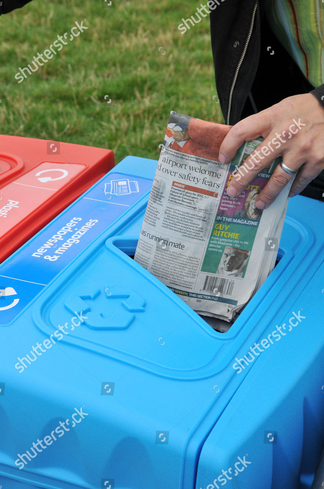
### Could a parallel gripper set to 43 centimeters close around the folded newspaper at column 209, row 222? (yes/no)
Yes

### Which thing is bigger actually, the barcode on magazine or the recycling symbol logo at column 102, row 317?
Between the recycling symbol logo at column 102, row 317 and the barcode on magazine, the bigger item is the recycling symbol logo.

### Whats the length of the folded newspaper at column 209, row 222
Use cm.
The span of the folded newspaper at column 209, row 222 along its longest direction is 28.6 centimeters.

